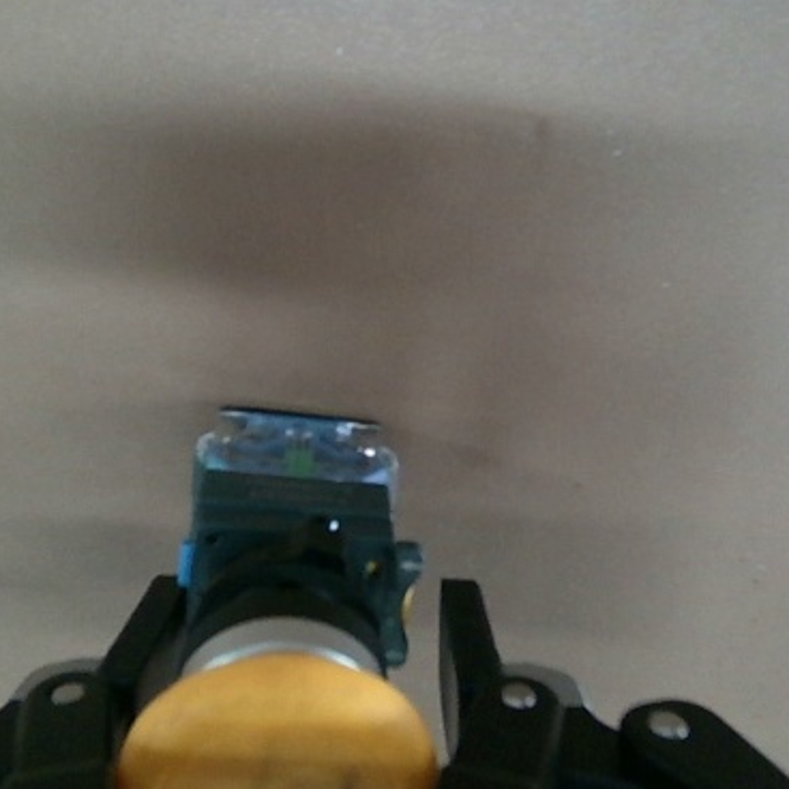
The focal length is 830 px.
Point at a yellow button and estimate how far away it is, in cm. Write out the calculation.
Pixel: (277, 749)
Opposite edges: (123, 742), (432, 742)
Span in pixels = 432 − 123 = 309 px
True span ≈ 3.5 cm
Distance from the camera = focal length × true span / span in pixels = 830 × 3.5 / 309 = 9.4 cm
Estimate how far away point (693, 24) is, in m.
0.141
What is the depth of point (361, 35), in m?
0.143
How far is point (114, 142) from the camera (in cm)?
14.9
